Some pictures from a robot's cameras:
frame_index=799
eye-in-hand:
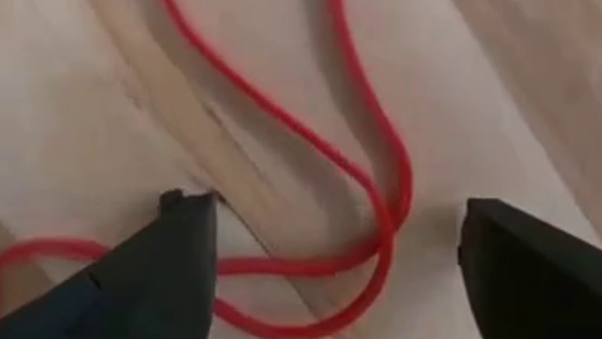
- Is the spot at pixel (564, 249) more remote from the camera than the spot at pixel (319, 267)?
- Nope
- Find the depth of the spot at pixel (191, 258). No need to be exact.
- Roughly 9 cm
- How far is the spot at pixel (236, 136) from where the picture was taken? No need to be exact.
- Roughly 11 cm
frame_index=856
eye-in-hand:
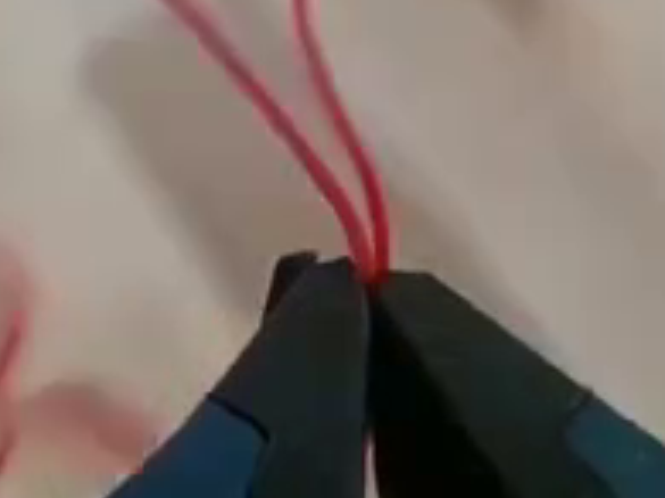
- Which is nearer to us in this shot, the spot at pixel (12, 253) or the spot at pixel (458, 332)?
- The spot at pixel (458, 332)
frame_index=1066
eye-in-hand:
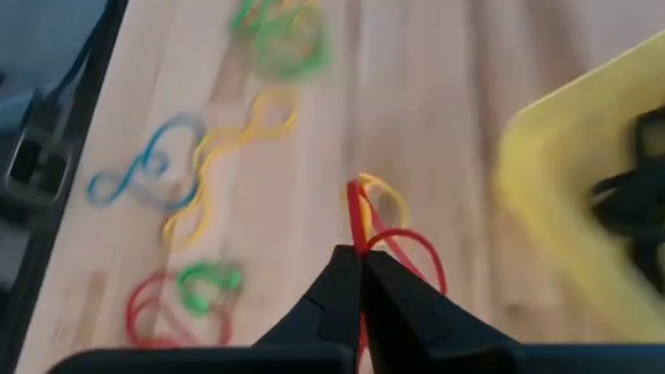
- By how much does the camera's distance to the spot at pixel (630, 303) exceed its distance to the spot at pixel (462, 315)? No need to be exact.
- Roughly 18 cm
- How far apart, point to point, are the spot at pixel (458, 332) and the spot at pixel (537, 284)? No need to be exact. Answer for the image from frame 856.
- Roughly 13 cm
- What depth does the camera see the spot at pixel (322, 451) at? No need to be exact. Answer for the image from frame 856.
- Roughly 7 cm
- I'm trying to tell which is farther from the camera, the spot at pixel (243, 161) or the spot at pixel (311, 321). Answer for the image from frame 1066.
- The spot at pixel (243, 161)
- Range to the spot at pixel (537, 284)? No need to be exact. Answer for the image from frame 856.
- Roughly 22 cm
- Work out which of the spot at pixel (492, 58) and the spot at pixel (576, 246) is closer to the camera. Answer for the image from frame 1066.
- The spot at pixel (576, 246)
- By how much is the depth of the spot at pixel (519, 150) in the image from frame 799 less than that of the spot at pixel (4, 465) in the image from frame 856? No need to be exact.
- 11 cm
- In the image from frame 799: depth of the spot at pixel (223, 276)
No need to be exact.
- Roughly 11 cm
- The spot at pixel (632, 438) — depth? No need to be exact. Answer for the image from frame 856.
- Roughly 7 cm
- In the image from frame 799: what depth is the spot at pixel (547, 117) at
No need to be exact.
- Roughly 11 cm
